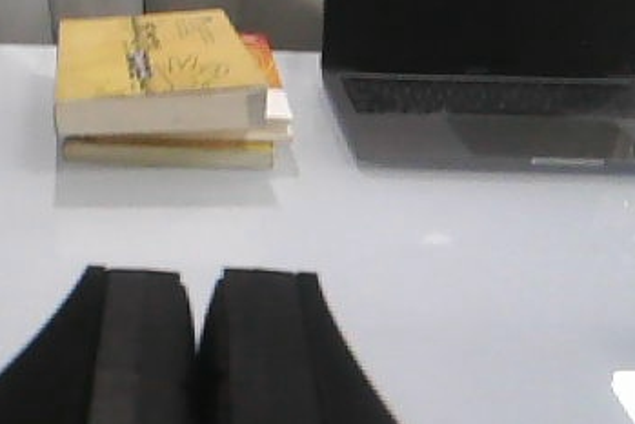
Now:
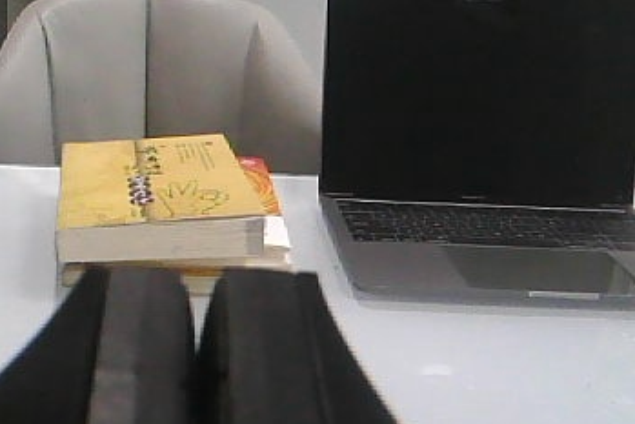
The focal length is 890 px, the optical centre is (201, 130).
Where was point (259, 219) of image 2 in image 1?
[260, 91]
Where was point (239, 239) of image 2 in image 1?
[240, 111]
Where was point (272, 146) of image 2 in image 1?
[273, 24]
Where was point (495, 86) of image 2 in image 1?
out of view
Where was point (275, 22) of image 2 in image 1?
out of view
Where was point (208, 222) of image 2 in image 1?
[209, 94]
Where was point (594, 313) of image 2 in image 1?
[596, 181]
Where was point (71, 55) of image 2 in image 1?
out of view
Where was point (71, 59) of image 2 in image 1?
out of view
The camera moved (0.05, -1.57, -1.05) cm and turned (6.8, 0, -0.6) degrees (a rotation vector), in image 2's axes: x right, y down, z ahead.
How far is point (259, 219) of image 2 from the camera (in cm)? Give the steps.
In image 1: (260, 91)
Lens distortion: small
Without the rotation = (260, 91) rotated by (-6.8, 0, 0.6) degrees = (260, 197)
Shift in y = 197 - 219 = -22 px
Pixels from centre = 197 - 130 = 67 px
Depth = (focal length × move down - pixels from centre × move ahead) / shift = (890 × (-1.57) - 67 × (-1.05)) / (-22) = (-1397.3 - (-70.35)) / (-22) = -1326.95 / (-22) = 60.3 cm
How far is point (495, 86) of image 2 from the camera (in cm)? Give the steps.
In image 1: out of view, so can't triangulate
Depth by eye ≈ 84.7 cm
